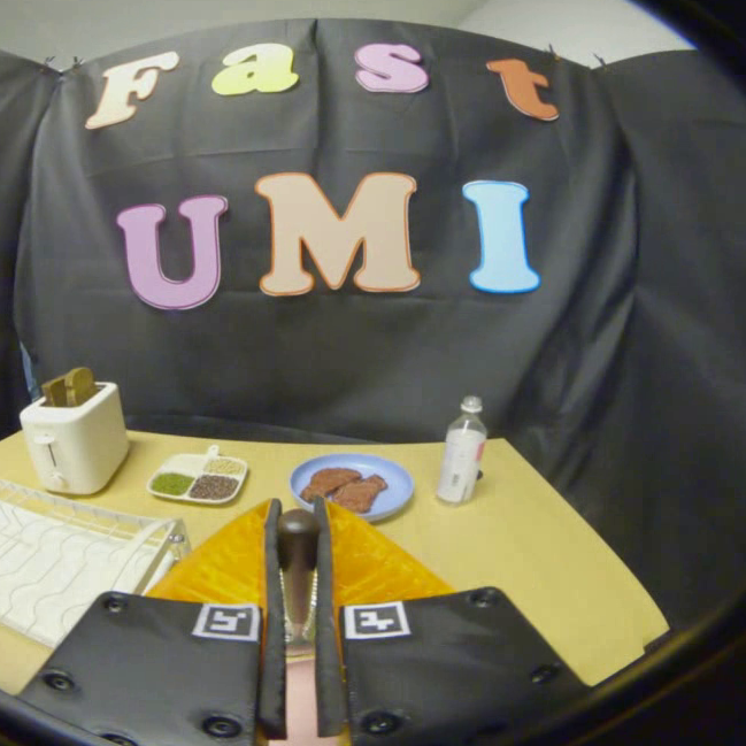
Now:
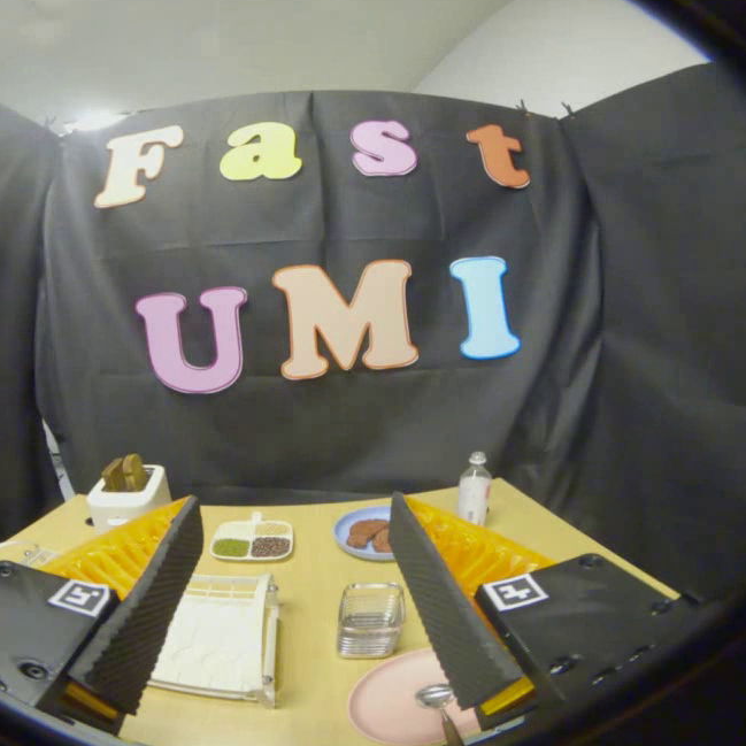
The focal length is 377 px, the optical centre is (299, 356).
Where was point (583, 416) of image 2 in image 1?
[604, 378]
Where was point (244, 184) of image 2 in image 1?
[235, 98]
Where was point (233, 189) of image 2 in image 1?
[224, 102]
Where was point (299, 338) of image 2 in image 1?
[281, 249]
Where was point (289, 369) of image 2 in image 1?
[269, 283]
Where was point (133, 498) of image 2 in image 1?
[66, 413]
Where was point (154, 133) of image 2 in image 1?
[150, 60]
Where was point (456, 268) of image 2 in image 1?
[470, 189]
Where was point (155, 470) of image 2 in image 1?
[106, 387]
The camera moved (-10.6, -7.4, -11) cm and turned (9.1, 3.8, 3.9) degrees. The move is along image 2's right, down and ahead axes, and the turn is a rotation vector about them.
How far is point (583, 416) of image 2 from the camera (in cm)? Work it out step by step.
Match in image 1: (604, 378)
Lens distortion: too large to triangulate
Depth ≈ 88.9 cm
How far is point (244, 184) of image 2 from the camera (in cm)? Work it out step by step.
Match in image 1: (235, 98)
Lens distortion: too large to triangulate
Depth ≈ 95.3 cm
